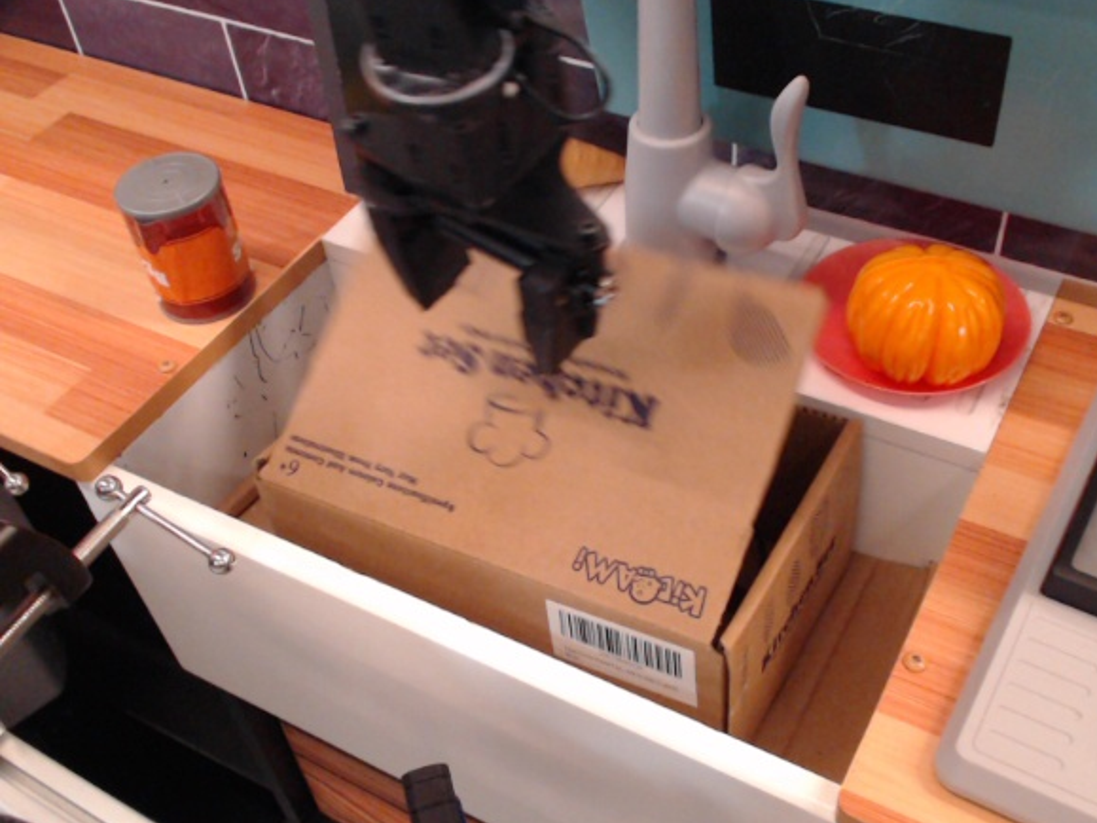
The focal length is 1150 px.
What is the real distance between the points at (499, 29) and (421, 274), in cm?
10.7
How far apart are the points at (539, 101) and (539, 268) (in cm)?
4.8
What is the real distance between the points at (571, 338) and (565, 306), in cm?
3.3
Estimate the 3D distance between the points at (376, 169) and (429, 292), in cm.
5.2
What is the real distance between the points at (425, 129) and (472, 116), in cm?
1.7
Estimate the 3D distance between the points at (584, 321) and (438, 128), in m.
0.091
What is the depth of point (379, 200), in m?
0.369
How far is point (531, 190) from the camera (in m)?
0.344
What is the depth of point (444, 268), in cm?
40.8
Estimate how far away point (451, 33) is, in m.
0.291
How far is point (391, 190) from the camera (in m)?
0.371
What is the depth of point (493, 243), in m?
0.359
